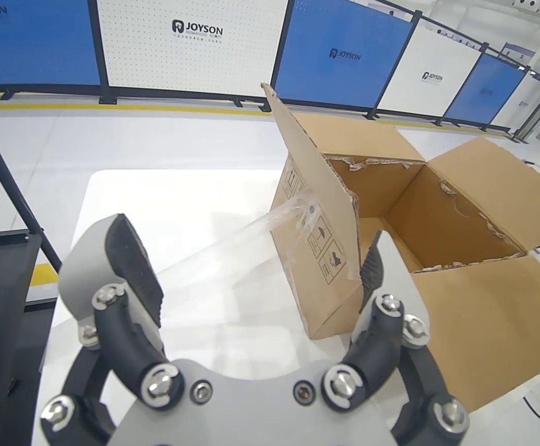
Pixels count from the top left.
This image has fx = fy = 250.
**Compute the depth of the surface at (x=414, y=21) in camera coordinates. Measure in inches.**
around 90.6 in

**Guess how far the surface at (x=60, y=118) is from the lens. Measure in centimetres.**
around 165.8 cm

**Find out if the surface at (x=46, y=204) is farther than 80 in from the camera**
no

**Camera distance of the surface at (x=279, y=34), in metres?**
around 2.050 m

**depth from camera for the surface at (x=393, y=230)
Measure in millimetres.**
around 569 mm

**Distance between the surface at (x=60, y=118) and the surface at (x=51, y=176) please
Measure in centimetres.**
around 74.8 cm

